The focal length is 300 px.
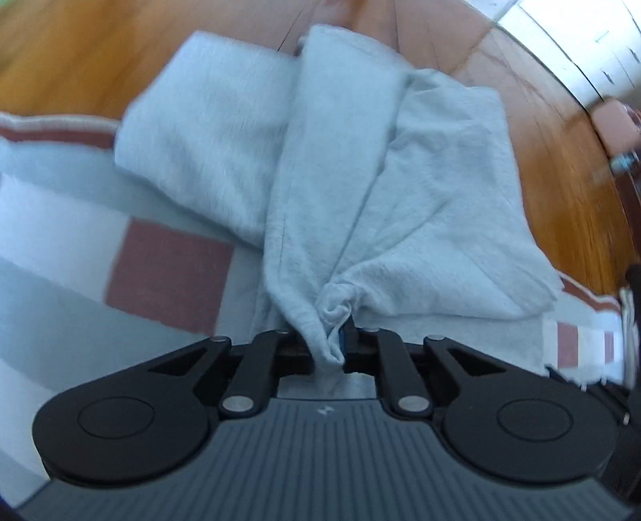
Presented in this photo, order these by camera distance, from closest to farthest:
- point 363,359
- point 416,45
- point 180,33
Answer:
1. point 363,359
2. point 180,33
3. point 416,45

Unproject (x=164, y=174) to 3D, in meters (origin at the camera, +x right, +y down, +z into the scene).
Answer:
(-0.094, -0.052, 0.153)

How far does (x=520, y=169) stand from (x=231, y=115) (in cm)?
35.4

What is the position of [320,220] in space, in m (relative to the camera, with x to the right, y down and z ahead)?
(-0.003, -0.022, 0.157)

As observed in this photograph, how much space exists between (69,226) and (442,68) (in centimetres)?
46.2

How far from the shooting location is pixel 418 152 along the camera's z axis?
0.188m

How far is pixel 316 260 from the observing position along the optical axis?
0.149 metres

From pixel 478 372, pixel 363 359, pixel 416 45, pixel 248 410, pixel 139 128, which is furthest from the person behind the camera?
pixel 416 45

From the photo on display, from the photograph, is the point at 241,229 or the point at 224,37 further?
the point at 224,37

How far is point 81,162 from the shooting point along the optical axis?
0.455ft

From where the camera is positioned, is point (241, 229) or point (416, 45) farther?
point (416, 45)

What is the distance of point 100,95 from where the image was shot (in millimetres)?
156

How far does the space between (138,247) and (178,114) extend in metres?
0.088

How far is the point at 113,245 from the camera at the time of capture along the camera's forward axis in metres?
0.135

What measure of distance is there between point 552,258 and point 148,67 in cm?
46.2

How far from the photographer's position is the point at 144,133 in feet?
0.498

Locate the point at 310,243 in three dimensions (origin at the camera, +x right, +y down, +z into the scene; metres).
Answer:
(-0.008, -0.009, 0.151)

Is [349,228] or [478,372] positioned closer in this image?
[478,372]

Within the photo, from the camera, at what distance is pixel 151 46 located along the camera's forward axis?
18.7 centimetres

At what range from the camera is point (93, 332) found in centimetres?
11.7

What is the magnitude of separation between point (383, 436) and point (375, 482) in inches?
0.49

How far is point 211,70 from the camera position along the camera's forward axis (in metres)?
0.181

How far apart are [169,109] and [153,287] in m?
0.116
